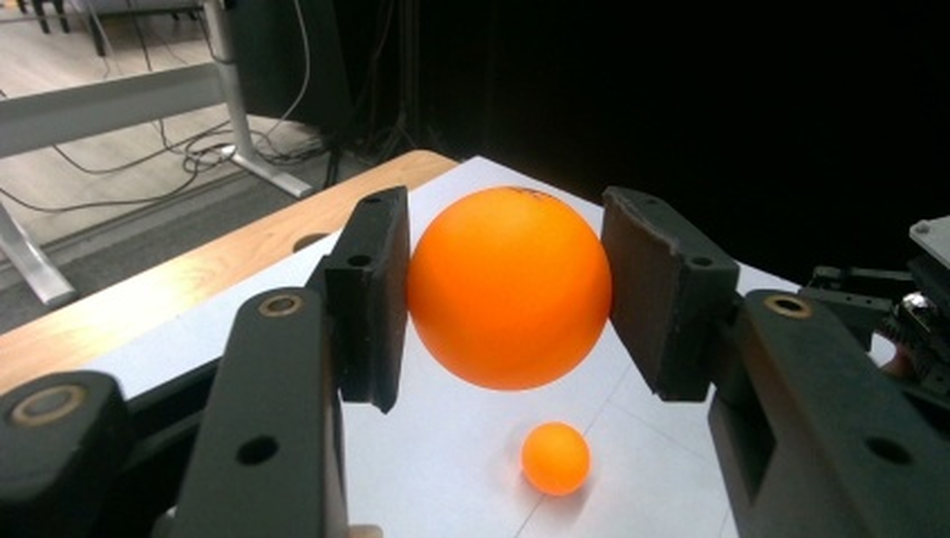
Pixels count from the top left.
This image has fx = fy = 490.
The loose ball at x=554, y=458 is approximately 39 millimetres in width.
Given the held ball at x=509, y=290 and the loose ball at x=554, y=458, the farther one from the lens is the loose ball.
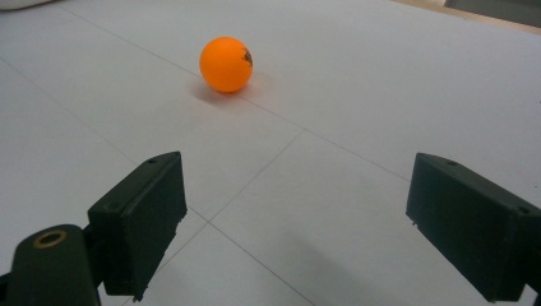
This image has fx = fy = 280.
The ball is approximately 38 millimetres in width.
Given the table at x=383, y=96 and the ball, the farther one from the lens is the table.
